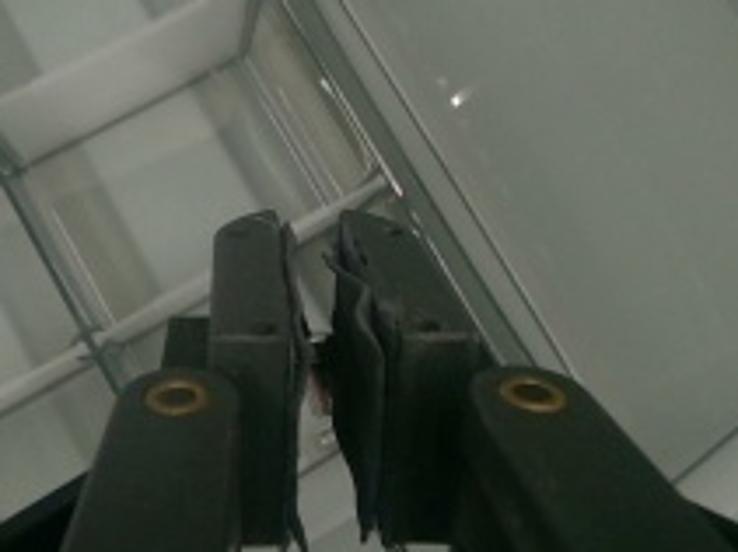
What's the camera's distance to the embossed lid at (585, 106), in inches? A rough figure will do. Roughly 8 in from the viewpoint.
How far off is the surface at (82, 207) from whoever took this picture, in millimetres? The depth is 171 mm.
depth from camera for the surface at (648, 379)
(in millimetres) Approximately 197 mm.
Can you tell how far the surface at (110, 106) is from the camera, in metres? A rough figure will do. 0.16 m from the camera.
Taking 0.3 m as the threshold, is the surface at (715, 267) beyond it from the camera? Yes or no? no
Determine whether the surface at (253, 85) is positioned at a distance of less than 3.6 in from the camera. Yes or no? no
